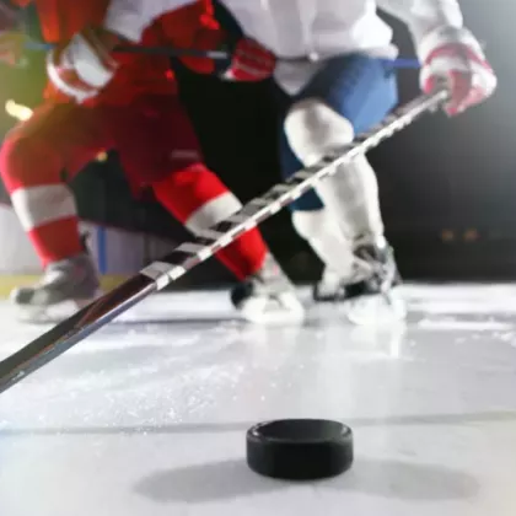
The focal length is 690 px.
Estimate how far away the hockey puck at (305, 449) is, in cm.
51.3
